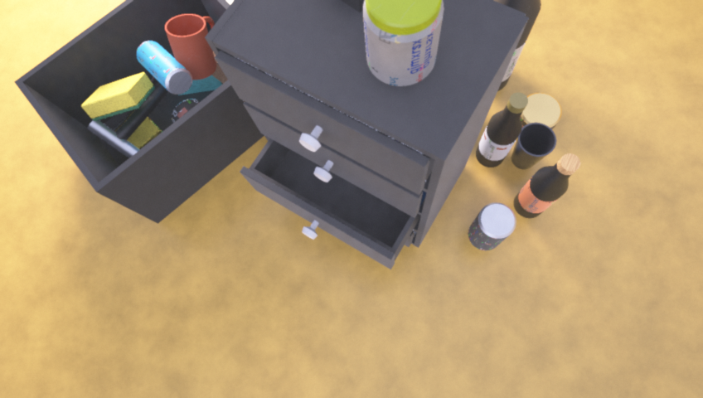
So how far away from us is the sponge at (118, 97) in this picture?
a) 85.3 centimetres b) 152.9 centimetres
Answer: a
So how far away from us is the bottle at (501, 132) in this picture?
a) 43.6 centimetres b) 22.9 centimetres c) 83.0 centimetres
Answer: c
So how far away from us is the can at (492, 226) in this picture?
a) 81.4 centimetres b) 142.1 centimetres c) 26.7 centimetres d) 46.6 centimetres
Answer: a
So how far away from us is point (109, 114) in this picture?
a) 88.4 centimetres b) 175.3 centimetres c) 124.5 centimetres d) 246.9 centimetres
Answer: a
